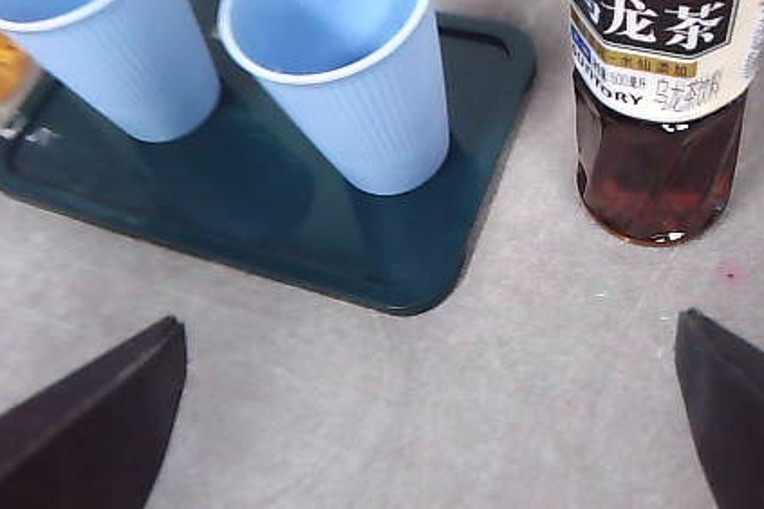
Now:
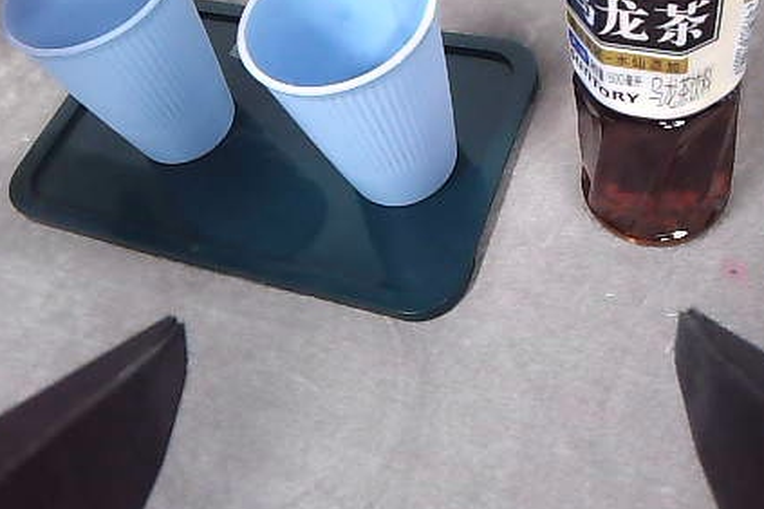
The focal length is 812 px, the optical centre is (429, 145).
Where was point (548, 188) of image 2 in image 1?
[542, 181]
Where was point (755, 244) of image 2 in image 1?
[754, 246]
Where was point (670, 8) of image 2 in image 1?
[682, 10]
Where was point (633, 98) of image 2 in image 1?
[636, 100]
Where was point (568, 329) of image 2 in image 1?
[558, 329]
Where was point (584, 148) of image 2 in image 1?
[581, 143]
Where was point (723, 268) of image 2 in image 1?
[720, 271]
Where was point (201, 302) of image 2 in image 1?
[182, 288]
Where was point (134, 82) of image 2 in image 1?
[113, 59]
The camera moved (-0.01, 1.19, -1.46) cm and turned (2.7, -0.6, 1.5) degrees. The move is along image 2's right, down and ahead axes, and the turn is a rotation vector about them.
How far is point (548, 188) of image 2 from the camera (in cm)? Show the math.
Same point in image 1: (542, 181)
Lens distortion: small
Without the rotation = (542, 181) rotated by (-2.7, 0.6, -1.5) degrees = (552, 216)
Parallax in y = 216 - 188 = 28 px
Pixels from centre = 216 - 145 = 71 px
Depth = (focal length * move down - pixels from centre * move ahead) / parallax = (812 * 1.19 - 71 * (-1.46)) / 28 = (966.28 - (-103.66)) / 28 = 1069.94 / 28 = 38.2 cm
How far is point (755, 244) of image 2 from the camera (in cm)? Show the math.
Same point in image 1: (754, 246)
Lens distortion: small
Without the rotation = (754, 246) rotated by (-2.7, 0.6, -1.5) degrees = (769, 277)
Parallax in y = 277 - 244 = 33 px
Pixels from centre = 277 - 145 = 132 px
Depth = (focal length * move down - pixels from centre * move ahead) / parallax = (812 * 1.19 - 132 * (-1.46)) / 33 = (966.28 - (-192.72)) / 33 = 1159 / 33 = 35.1 cm
